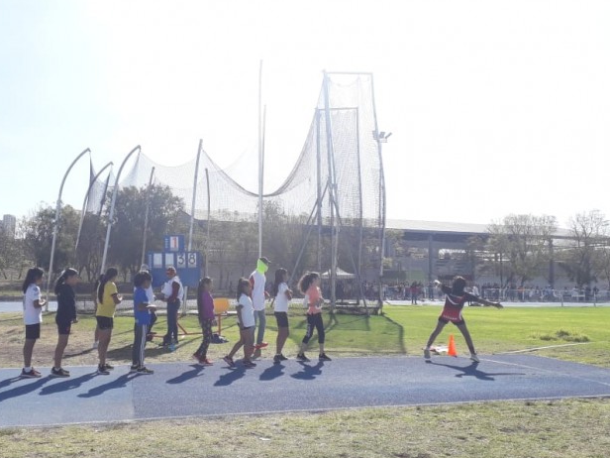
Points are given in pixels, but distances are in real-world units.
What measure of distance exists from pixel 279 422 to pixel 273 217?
39.5m

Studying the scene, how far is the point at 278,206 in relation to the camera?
45.0m

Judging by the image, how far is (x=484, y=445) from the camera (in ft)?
20.2

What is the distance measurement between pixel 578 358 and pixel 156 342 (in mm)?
9322

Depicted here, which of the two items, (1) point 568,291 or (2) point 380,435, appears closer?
(2) point 380,435

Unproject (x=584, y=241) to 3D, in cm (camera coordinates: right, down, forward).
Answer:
(2957, 131, 7192)

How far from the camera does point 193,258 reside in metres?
19.2

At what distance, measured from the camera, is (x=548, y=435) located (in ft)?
21.8

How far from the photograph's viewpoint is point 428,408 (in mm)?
7955

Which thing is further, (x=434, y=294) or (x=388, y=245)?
(x=388, y=245)

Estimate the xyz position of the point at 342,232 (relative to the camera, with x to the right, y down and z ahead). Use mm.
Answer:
(1501, 141, 27143)

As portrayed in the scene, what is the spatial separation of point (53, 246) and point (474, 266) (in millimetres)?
59049

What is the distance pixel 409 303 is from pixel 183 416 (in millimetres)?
36032

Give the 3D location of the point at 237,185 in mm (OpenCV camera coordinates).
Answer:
(-2836, -1798, 27592)

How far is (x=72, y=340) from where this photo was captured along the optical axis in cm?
1585

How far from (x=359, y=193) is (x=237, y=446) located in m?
21.4

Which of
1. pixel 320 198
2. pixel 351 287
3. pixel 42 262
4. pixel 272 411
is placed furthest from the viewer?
pixel 42 262

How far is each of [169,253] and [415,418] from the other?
1286cm

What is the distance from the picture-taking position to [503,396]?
905 cm

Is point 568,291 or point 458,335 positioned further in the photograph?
point 568,291

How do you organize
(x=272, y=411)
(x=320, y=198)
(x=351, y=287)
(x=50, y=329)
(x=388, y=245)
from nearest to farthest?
(x=272, y=411), (x=50, y=329), (x=320, y=198), (x=351, y=287), (x=388, y=245)

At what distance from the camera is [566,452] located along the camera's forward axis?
5.98 m

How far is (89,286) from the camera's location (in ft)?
130
